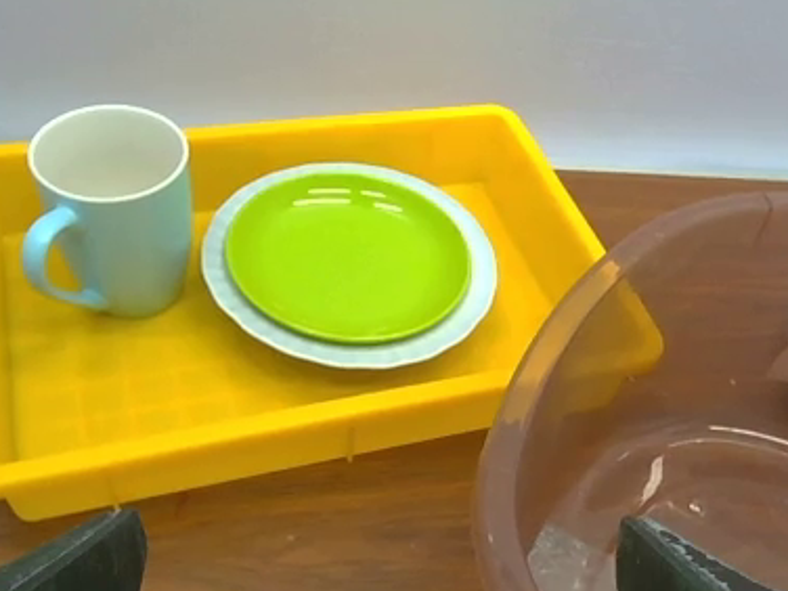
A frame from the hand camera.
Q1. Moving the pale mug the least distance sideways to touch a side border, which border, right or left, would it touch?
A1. left

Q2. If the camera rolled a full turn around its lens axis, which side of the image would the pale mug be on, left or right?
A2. left

